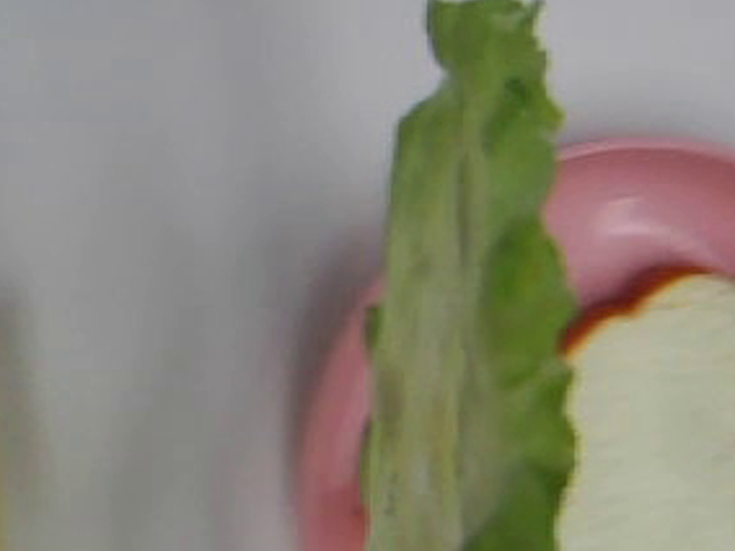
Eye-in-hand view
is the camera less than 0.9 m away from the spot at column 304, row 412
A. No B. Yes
B.
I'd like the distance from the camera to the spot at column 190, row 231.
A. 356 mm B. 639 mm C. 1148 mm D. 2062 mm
A.
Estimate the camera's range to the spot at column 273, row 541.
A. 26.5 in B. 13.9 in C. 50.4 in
B.
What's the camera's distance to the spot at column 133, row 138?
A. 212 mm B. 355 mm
B.
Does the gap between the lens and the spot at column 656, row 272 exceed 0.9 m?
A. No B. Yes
A.
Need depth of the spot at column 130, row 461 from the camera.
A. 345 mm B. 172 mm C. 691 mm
A.
